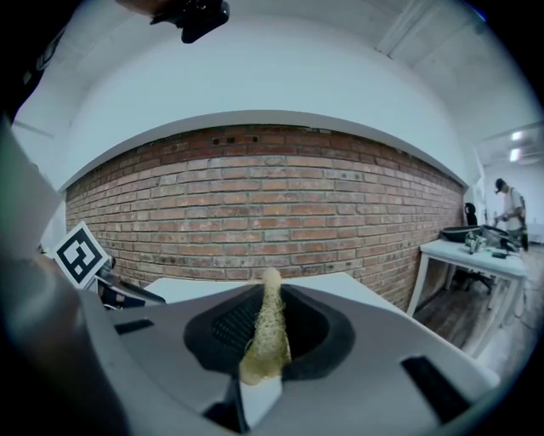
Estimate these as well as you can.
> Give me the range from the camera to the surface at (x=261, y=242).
22.7 in or so.
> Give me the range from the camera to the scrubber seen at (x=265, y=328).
3.3 in or so.
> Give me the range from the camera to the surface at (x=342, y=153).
23.3 in or so.
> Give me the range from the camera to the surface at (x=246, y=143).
21.9 in or so.
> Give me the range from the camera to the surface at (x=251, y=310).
3.4 in or so.
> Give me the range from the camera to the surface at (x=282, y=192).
22.7 in or so.
